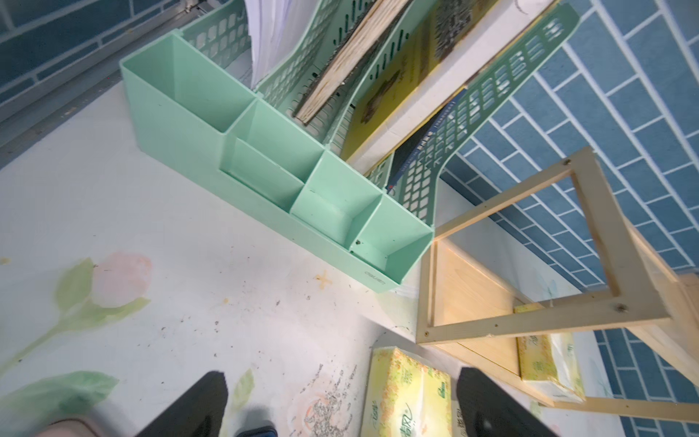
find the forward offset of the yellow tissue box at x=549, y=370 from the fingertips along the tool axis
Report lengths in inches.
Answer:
7.0
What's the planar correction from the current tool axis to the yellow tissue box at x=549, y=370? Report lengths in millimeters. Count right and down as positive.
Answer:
+312, +247
